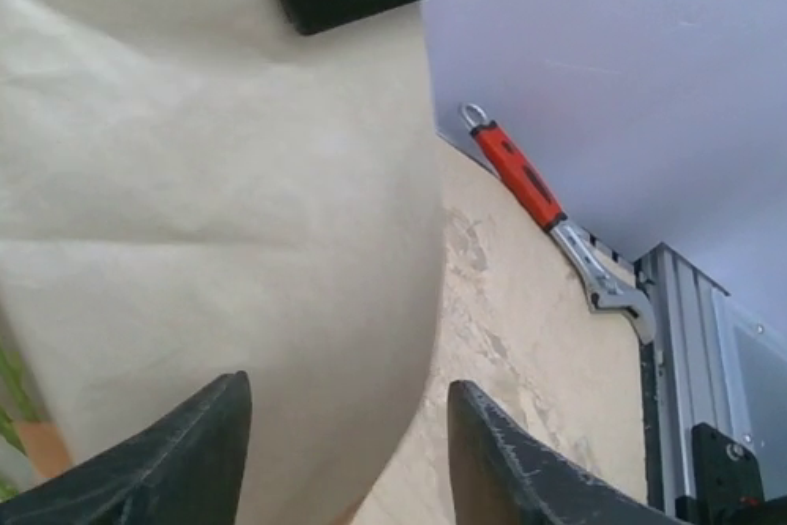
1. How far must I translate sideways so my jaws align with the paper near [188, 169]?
Left by 32 millimeters
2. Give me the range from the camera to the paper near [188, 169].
Approx. 140 millimeters
